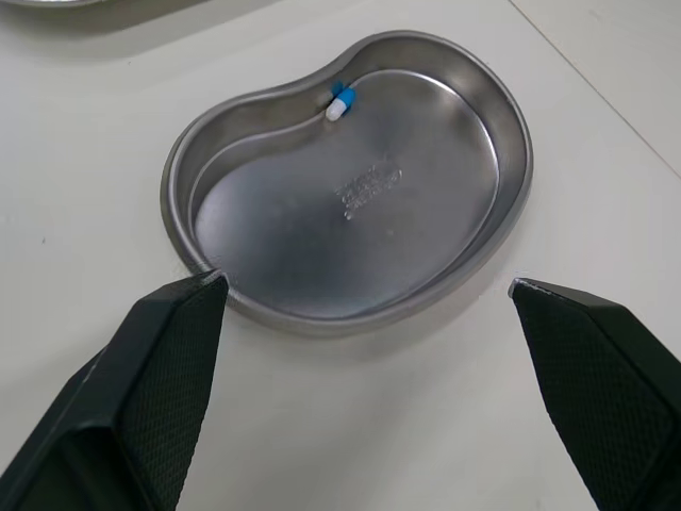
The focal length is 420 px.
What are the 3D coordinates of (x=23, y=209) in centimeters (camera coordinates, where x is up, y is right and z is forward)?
(2.0, -12.7, 16.4)

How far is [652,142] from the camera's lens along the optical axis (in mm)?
270

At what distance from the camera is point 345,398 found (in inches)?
6.33

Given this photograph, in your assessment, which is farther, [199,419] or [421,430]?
[421,430]

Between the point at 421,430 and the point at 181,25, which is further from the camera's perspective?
the point at 181,25

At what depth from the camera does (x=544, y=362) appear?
3.46 inches

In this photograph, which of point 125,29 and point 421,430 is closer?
point 421,430

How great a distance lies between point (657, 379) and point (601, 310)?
0.016m

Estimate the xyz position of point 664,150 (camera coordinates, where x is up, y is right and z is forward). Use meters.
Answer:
(0.071, 0.214, 0.269)

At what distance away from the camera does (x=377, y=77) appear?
0.215m

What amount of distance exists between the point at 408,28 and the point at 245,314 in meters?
0.207

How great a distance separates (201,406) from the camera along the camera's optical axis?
0.082 m

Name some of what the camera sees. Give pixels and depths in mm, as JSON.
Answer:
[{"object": "single capsule", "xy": [338, 101], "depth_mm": 205}]

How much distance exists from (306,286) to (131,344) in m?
0.115

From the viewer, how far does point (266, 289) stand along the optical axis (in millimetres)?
171

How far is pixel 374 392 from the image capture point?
0.164m

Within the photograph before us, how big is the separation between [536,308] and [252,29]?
8.18 inches

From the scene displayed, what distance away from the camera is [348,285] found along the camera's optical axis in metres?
0.183
